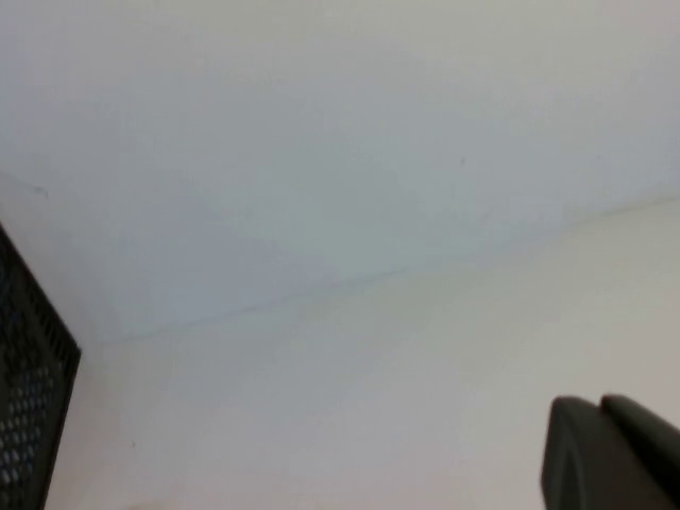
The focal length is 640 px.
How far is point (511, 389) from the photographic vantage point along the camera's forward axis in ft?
1.806

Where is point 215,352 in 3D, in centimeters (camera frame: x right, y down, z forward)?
(-12.7, 8.6, 66.9)

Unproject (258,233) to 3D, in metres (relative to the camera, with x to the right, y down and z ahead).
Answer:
(-0.081, -0.037, 0.660)

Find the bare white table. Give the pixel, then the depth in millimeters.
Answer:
[350,404], 572 millimeters

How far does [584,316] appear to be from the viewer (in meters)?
0.607

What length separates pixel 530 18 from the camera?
57.6 centimetres

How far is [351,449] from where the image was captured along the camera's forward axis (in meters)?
0.531

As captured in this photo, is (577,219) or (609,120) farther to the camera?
(577,219)

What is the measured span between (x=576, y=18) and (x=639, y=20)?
6.2cm

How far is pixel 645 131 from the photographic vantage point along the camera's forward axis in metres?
0.663

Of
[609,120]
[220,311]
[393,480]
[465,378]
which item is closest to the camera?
[393,480]

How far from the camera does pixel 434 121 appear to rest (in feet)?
2.030

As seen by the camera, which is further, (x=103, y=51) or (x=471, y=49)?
(x=471, y=49)

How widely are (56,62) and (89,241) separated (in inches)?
6.95

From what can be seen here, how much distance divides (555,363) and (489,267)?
15.7 cm

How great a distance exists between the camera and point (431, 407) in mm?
551

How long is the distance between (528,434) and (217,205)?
1.157 ft

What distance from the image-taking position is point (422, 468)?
50.3 cm
